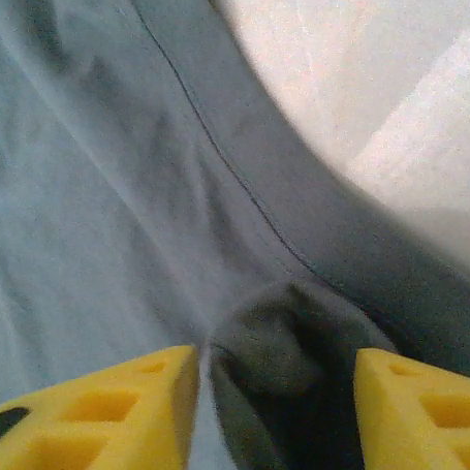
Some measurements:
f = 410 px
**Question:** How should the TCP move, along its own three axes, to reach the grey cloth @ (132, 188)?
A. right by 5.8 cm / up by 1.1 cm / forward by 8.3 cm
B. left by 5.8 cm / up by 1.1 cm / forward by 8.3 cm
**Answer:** B

